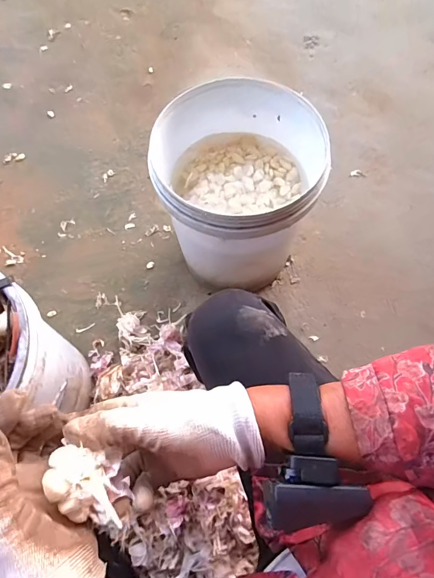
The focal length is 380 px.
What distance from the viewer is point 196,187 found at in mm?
833

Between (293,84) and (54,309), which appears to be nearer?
(54,309)

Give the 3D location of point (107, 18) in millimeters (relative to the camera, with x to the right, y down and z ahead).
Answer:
(-408, -1009, 1409)

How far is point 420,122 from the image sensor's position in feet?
4.353

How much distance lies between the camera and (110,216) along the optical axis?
1.065m

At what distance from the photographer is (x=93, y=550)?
268 mm

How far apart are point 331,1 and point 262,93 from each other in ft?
3.733

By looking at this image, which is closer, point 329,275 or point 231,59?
point 329,275

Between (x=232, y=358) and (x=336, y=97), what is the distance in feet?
3.909

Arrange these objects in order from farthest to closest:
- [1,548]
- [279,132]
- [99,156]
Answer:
[99,156] → [279,132] → [1,548]

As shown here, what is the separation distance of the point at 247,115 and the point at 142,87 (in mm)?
650

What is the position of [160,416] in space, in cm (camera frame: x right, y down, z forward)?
(-4.2, 9.4, 27.7)

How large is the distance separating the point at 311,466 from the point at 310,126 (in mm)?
634

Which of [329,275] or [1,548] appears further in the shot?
[329,275]

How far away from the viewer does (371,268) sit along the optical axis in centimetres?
103.1

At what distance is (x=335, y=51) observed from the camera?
132.1 cm

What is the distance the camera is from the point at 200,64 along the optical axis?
130.7cm

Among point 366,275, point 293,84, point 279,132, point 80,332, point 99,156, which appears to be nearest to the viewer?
point 279,132

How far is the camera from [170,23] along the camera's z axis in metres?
1.415

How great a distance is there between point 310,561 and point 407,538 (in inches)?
4.83

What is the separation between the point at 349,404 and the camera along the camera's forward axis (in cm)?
27.7

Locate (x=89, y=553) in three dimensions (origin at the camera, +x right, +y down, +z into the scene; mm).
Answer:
(-88, 182, 261)

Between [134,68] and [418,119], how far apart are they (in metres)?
1.012
